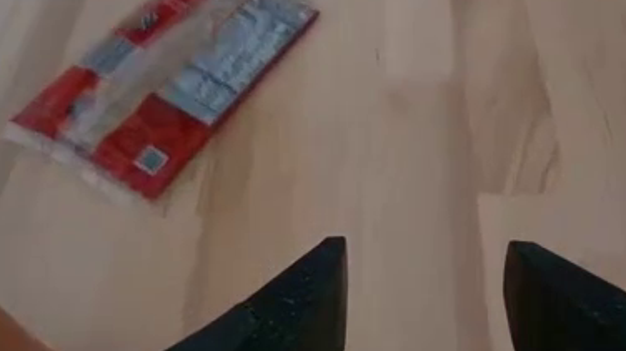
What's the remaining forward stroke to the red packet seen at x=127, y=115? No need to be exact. 19 cm
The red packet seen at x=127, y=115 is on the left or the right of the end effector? Left
